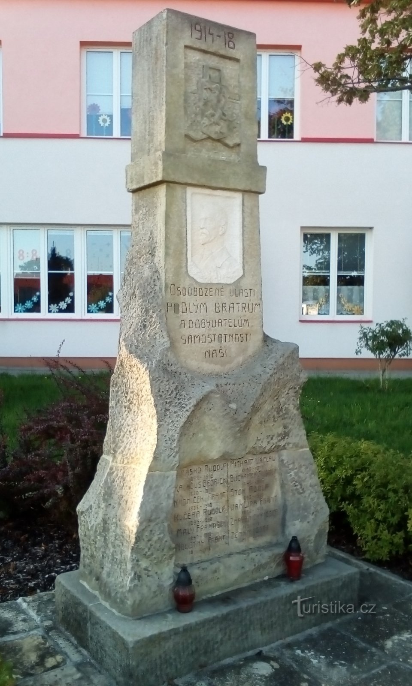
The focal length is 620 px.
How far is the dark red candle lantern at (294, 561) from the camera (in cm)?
328.5
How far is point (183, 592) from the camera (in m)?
2.889
